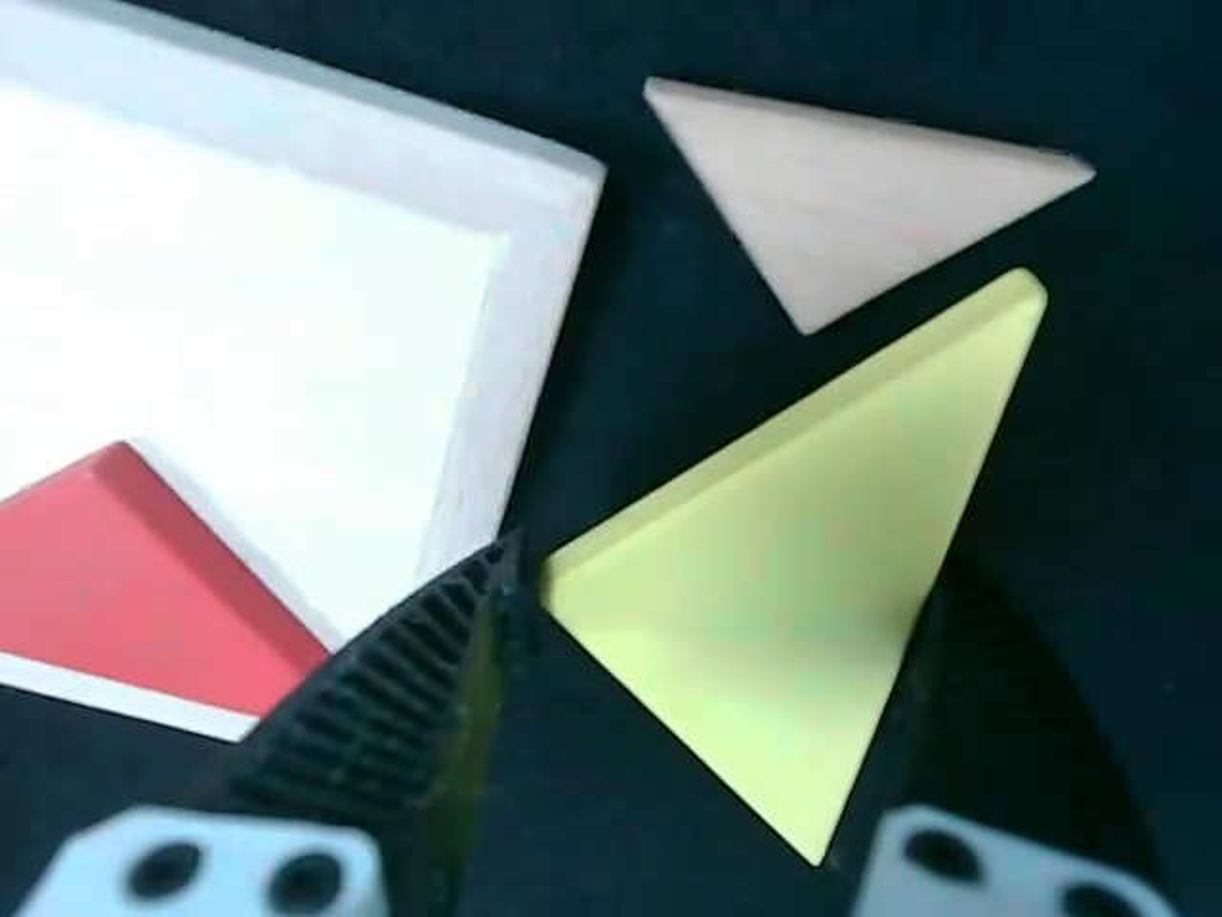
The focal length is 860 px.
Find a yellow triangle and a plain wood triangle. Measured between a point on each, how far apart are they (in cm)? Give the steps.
Yellow triangle: pixel (802, 612), depth ≈ 11.9 cm
Plain wood triangle: pixel (860, 182), depth ≈ 10.4 cm
Gap across the image ≈ 5.4 cm
Depth gap = 11.9 - 10.4 = 1.5 cm
Distance = √(gap across the image² + depth gap²) = √(5.4² + 1.5²) = 5.6 cm
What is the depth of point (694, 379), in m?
0.125
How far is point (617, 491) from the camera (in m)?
0.137
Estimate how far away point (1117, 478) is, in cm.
12.9
